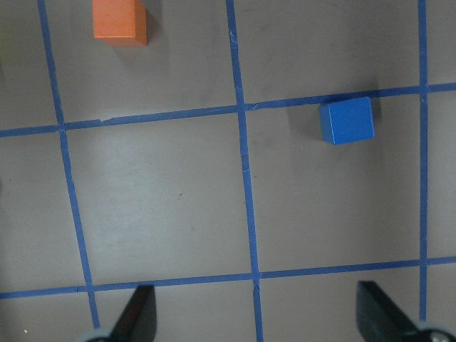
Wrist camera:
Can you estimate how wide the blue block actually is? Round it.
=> About 6 centimeters.
